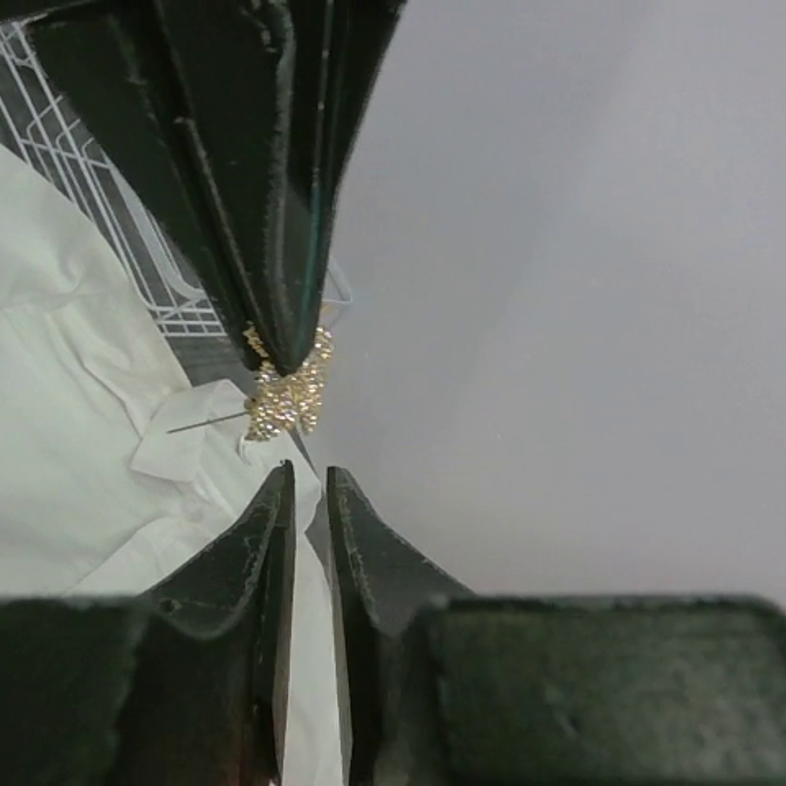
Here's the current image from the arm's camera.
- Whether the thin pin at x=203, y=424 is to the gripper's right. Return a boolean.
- False
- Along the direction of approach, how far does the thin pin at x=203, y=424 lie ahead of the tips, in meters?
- 0.242 m ahead.
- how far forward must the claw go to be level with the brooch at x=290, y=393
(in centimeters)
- I'd say 1.8 cm.
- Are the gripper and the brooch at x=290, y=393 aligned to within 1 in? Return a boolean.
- True
